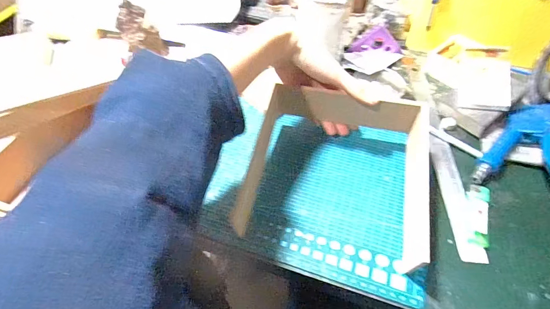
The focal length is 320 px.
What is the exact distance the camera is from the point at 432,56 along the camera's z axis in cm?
51.1

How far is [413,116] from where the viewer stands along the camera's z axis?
382 mm

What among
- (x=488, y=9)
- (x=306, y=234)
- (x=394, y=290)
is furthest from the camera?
(x=488, y=9)

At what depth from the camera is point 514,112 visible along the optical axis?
1.447 ft

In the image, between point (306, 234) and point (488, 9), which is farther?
point (488, 9)

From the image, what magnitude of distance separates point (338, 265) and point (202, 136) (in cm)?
21.0

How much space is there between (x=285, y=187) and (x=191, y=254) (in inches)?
8.10

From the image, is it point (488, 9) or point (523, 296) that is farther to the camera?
point (488, 9)

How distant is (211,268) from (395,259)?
287 millimetres

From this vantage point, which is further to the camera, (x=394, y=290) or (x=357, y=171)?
(x=357, y=171)

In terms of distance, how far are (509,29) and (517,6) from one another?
39 mm

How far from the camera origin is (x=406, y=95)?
1.611 feet

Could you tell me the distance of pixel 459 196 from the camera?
1.257 feet

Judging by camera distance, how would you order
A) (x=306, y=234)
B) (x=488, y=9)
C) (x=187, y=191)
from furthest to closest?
(x=488, y=9) → (x=306, y=234) → (x=187, y=191)

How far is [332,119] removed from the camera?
431mm

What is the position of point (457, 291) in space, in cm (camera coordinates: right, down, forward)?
(18.6, 13.9, 32.4)

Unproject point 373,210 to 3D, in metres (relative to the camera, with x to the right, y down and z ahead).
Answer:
(0.116, 0.066, 0.375)

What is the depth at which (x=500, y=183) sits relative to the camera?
15.63 inches

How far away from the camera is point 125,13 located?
483mm

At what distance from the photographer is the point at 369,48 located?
567 mm

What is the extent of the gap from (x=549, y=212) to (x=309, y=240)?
285 mm

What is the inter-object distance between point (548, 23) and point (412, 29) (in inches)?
9.47

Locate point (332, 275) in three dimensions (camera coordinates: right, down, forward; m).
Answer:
(0.059, 0.126, 0.330)
